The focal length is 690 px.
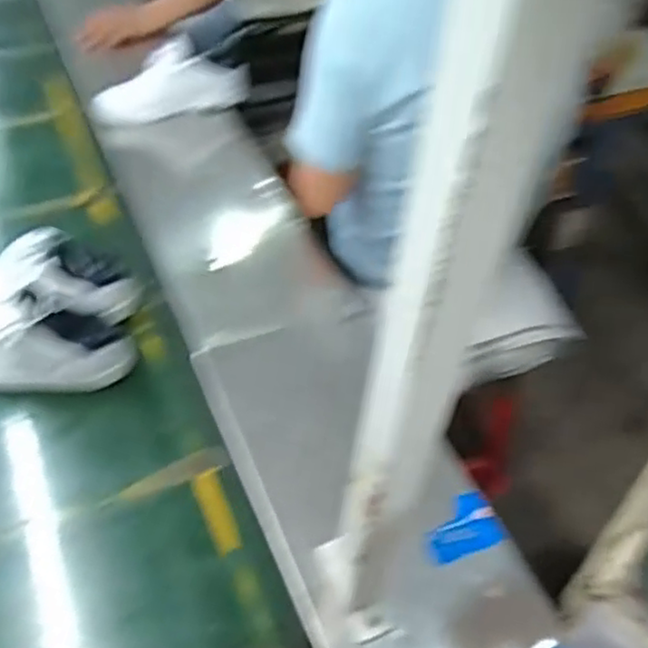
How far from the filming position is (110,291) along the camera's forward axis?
36.22 inches

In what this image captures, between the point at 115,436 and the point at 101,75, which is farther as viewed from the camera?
the point at 101,75

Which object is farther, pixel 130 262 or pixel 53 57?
pixel 53 57

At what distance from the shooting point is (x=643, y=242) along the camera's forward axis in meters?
2.057

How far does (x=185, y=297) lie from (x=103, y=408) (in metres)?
0.203

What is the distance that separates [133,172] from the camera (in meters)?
1.208

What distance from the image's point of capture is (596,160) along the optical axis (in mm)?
2139

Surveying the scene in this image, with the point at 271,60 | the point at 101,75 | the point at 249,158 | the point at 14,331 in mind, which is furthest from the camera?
the point at 271,60

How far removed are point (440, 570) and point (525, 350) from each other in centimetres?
65.3

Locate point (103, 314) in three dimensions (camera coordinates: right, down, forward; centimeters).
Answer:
(-29.2, -1.3, 91.8)

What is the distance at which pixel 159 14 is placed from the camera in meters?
1.483

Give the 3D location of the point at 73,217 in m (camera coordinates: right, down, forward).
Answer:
(-0.410, -0.175, 1.137)

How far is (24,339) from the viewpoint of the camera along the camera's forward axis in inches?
33.04

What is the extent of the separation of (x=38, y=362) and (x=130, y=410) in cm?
13.1

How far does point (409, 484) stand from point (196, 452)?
1.288ft

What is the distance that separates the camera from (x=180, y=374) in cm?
93.7

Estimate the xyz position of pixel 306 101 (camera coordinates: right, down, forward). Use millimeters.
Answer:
(-26, -330, 1031)

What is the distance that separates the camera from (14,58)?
1731mm

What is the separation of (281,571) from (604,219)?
176.6 centimetres

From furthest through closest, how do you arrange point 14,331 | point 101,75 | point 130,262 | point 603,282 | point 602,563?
point 603,282, point 101,75, point 130,262, point 14,331, point 602,563

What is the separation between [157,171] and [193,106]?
140 millimetres

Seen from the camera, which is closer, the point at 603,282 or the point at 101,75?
the point at 101,75

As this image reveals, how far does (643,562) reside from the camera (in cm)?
75.3
